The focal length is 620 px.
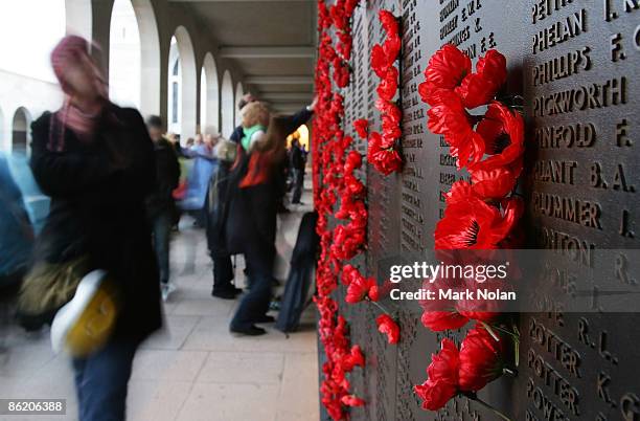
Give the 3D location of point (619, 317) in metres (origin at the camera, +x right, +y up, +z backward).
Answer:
(0.30, -0.11, -0.63)

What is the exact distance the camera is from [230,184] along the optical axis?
4973 mm

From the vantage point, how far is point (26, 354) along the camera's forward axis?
12.6 feet

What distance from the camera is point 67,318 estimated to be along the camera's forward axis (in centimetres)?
216

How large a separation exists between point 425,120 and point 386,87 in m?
0.27

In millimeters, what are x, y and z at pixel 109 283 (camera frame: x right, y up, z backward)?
(-770, -266, -2258)

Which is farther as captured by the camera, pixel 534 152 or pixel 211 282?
pixel 211 282

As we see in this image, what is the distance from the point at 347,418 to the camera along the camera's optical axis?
3088 mm

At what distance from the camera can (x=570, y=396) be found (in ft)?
2.40

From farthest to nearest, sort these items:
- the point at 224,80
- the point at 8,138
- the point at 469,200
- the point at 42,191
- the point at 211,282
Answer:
1. the point at 224,80
2. the point at 211,282
3. the point at 8,138
4. the point at 42,191
5. the point at 469,200

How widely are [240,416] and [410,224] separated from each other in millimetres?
2234

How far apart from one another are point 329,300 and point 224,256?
219 centimetres

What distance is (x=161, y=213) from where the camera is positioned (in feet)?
19.8

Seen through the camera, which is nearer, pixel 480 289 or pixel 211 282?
pixel 480 289

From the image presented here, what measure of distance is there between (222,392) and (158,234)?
2636 millimetres

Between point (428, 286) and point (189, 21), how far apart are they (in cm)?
1436

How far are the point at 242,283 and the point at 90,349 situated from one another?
508 centimetres

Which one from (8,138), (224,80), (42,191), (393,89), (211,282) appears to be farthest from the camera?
(224,80)

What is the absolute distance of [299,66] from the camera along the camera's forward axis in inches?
864

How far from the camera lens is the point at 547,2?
81cm

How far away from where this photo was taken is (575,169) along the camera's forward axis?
0.73m

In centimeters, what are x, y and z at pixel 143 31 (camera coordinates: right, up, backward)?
(-324, 328, -1136)
